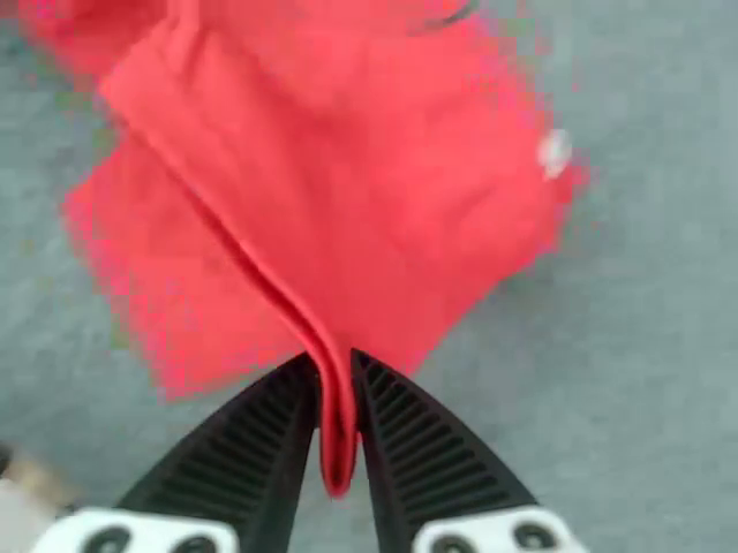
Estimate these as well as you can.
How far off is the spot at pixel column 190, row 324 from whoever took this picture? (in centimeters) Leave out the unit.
23.9
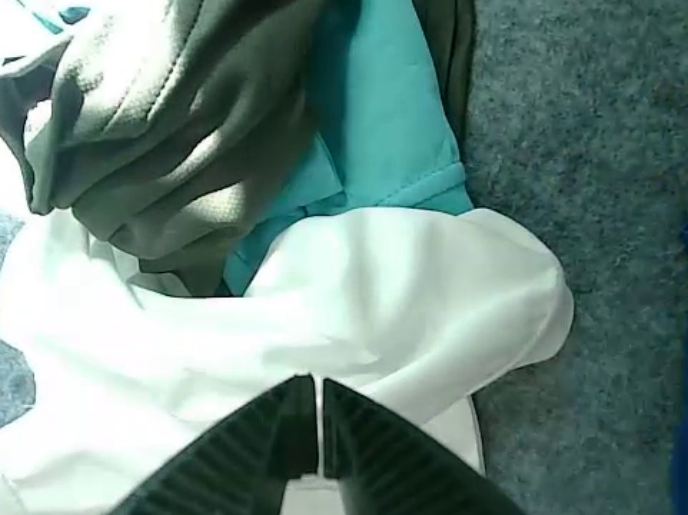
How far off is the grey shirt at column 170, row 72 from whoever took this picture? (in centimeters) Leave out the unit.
17.2
